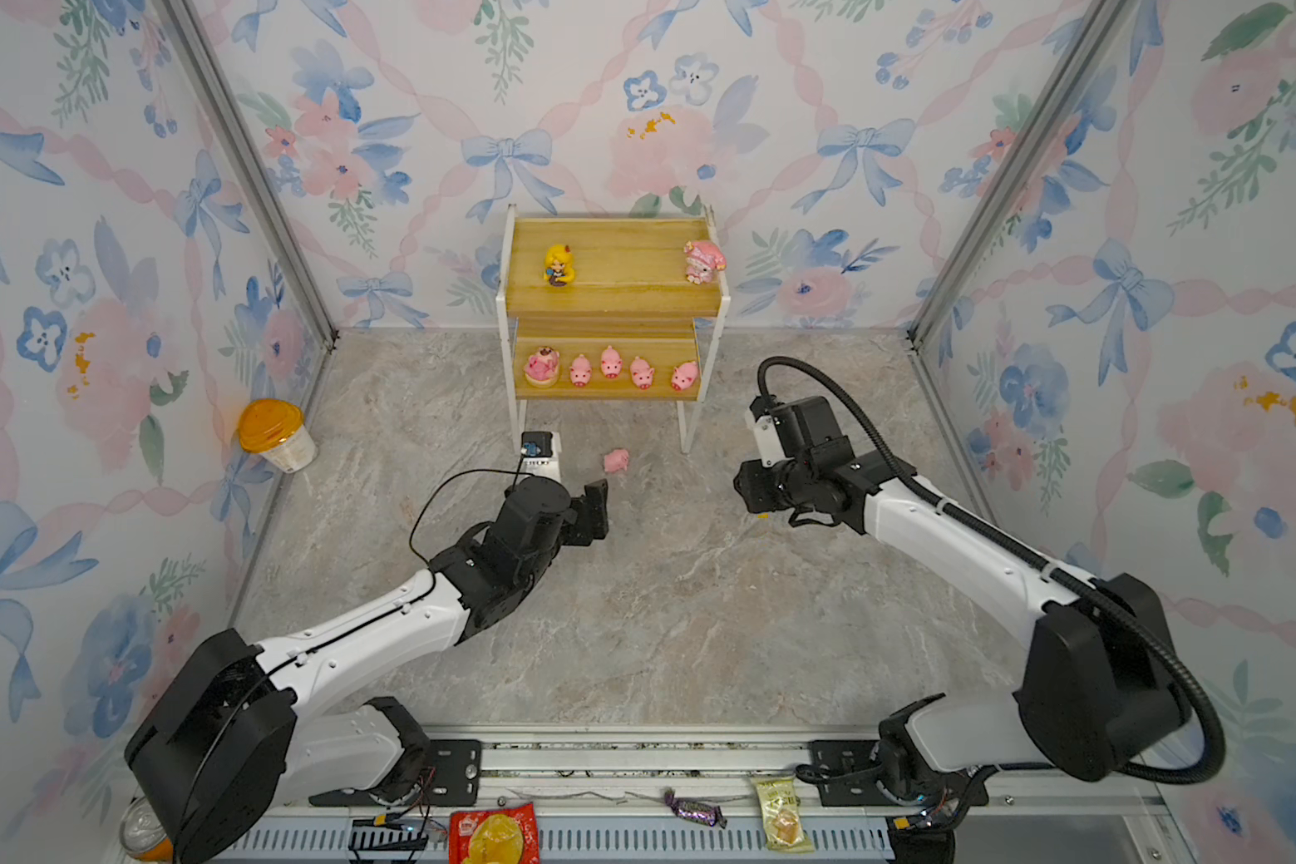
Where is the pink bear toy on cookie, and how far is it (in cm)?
(541, 368), 92.4 cm
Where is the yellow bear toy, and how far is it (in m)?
(559, 257), 0.787 m
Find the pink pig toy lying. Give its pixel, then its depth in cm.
(642, 374), 92.8 cm
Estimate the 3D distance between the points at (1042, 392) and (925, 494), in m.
0.55
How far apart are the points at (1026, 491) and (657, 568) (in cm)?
59.8
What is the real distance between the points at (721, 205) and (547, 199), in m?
0.29
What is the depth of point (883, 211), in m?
1.06
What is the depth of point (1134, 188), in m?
0.79
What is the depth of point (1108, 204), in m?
0.83
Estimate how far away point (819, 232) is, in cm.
109.8
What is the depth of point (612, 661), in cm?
84.5
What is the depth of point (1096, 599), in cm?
43.9
